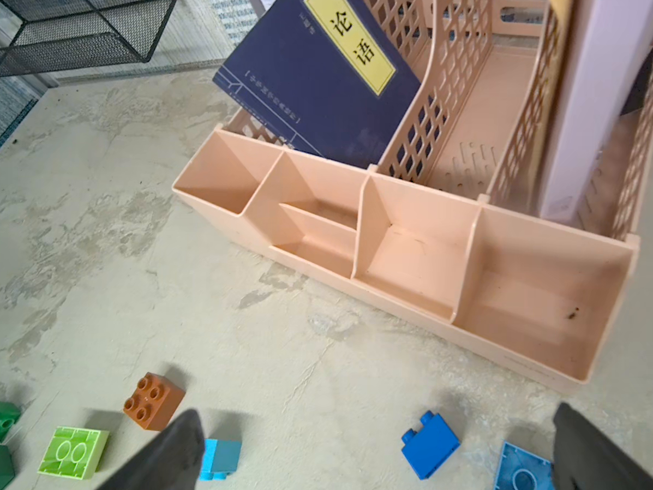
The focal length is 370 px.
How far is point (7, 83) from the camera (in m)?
0.666
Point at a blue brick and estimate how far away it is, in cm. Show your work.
Position in the image: (430, 443)
Opposite edges: (409, 463), (447, 424)
Apparent span = √((447 - 409)² + (463 - 424)²) = 54 px
Physical span ≈ 3.2 cm
Depth = focal length × physical span / apparent span = 370 × 3.2 / 54 = 21.9 cm
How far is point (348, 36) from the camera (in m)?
0.304
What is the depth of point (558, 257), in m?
0.228
